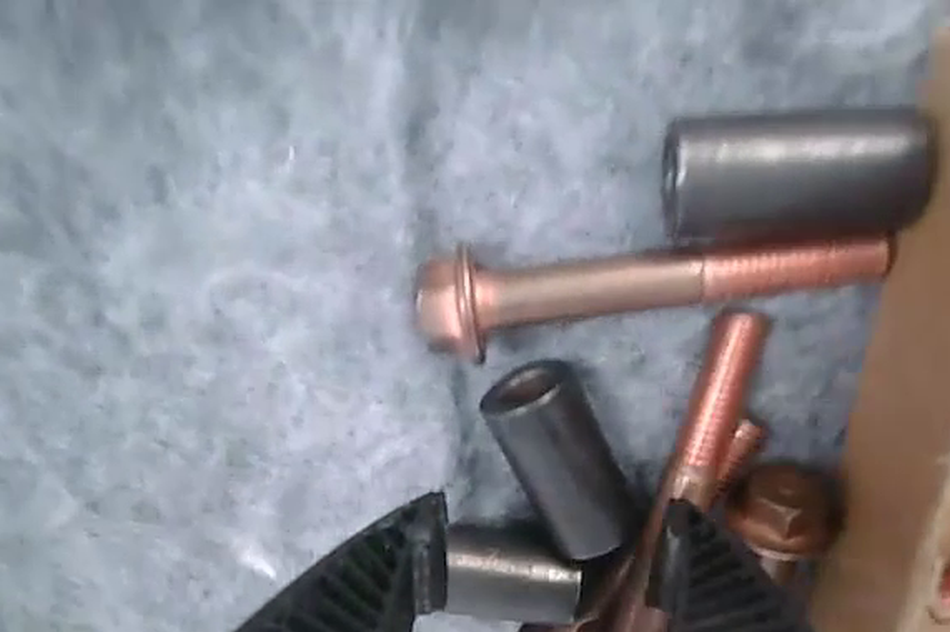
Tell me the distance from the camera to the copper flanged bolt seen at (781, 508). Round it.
Around 5 inches.
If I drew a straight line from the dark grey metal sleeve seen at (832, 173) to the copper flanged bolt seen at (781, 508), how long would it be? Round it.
Around 2 inches.
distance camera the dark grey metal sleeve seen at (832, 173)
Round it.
Around 4 inches.
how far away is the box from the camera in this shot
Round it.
Around 4 inches.
